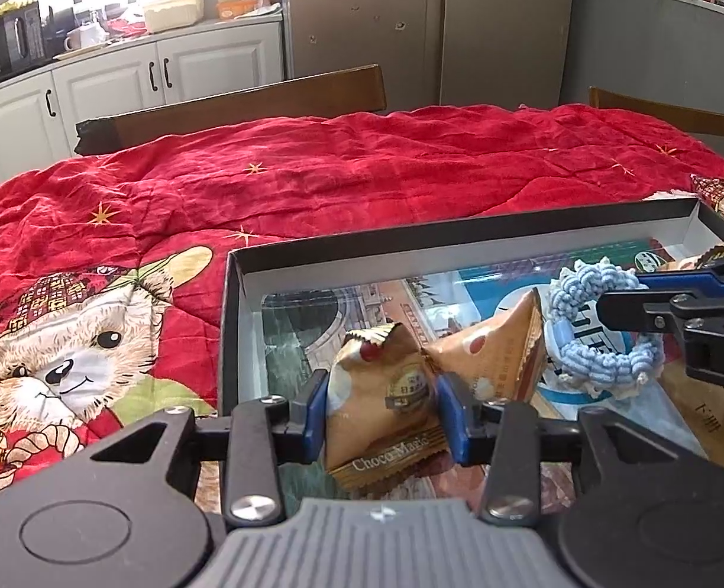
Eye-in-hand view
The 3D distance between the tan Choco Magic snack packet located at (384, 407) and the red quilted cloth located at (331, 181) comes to 23.2 centimeters.
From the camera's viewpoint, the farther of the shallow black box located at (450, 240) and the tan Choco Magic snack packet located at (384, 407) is the shallow black box.
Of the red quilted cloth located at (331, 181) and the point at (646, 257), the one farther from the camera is the red quilted cloth located at (331, 181).
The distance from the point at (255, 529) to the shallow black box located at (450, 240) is 19.5 centimeters.
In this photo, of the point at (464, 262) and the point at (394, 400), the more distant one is the point at (464, 262).
